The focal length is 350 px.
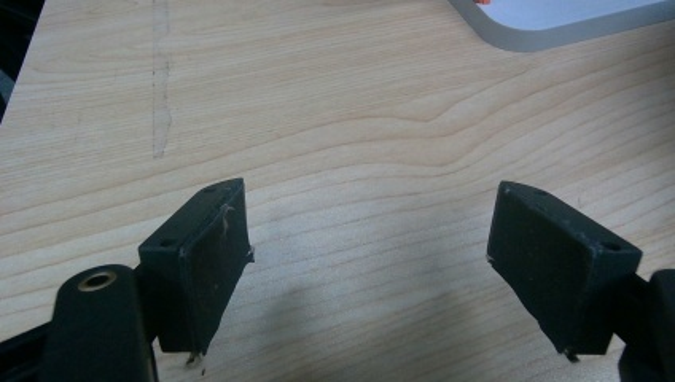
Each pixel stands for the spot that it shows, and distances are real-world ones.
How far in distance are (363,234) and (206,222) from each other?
65 mm

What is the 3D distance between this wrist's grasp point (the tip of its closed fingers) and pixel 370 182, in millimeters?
28

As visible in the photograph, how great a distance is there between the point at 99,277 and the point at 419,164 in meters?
0.113

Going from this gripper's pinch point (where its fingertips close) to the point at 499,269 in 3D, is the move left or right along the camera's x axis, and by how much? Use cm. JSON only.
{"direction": "right", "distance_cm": 4.1}

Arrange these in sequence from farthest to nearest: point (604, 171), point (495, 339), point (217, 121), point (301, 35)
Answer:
point (301, 35), point (217, 121), point (604, 171), point (495, 339)

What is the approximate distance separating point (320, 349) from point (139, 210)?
91mm

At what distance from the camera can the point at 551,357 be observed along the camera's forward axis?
0.101m

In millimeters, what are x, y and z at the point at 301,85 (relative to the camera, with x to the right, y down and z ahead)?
(-18, -53, 173)

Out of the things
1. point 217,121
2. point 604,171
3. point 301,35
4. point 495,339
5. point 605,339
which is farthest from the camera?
point 301,35

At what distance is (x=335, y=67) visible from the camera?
0.586 feet

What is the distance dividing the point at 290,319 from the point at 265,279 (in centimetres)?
1.7

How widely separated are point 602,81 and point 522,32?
4.3 centimetres

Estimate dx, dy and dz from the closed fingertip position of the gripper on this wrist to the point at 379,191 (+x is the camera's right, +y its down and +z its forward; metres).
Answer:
(0.007, -0.007, 0.022)

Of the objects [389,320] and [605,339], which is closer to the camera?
[605,339]

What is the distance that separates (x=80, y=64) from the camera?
7.69 inches

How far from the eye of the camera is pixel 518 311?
0.356 feet

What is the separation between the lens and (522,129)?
14.8cm

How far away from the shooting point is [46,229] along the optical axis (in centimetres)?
13.6

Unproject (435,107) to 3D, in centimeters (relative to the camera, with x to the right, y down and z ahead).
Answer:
(4.5, -3.9, 15.8)

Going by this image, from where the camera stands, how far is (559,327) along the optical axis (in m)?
0.072

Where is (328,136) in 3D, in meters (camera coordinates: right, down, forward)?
(-0.004, -0.024, 0.153)

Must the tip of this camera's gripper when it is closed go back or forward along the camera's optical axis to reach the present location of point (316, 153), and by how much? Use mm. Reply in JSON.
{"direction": "forward", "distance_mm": 35}

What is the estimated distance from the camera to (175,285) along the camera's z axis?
0.216 feet

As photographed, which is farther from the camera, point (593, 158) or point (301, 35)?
point (301, 35)

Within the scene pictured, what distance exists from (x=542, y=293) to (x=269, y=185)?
0.330ft

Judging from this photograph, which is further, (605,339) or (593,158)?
(593,158)

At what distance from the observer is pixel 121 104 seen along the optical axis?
0.174 metres
